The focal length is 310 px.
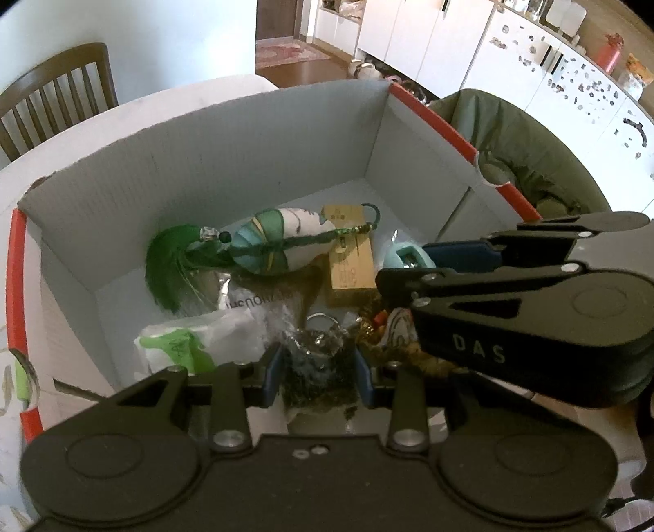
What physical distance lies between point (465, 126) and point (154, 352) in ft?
1.956

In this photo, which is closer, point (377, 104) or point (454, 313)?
point (454, 313)

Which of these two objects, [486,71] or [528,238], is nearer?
[528,238]

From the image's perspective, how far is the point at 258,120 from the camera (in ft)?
0.584

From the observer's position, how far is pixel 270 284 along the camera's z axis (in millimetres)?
187

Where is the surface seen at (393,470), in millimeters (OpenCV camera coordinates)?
(14, 37, 49)

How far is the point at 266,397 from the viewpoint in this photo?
0.335ft

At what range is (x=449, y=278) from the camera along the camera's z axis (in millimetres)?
116

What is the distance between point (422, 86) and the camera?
1.706 metres

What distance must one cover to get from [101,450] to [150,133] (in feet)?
0.533

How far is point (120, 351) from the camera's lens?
7.12 inches

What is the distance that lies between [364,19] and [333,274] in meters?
2.457

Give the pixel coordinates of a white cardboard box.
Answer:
(245, 156)

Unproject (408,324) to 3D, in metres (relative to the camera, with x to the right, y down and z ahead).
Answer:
(0.050, 0.026, 0.169)

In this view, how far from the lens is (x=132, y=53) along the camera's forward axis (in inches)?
26.14

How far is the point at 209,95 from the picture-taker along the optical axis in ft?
1.125

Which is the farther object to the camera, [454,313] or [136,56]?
[136,56]

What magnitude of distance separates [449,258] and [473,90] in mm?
500
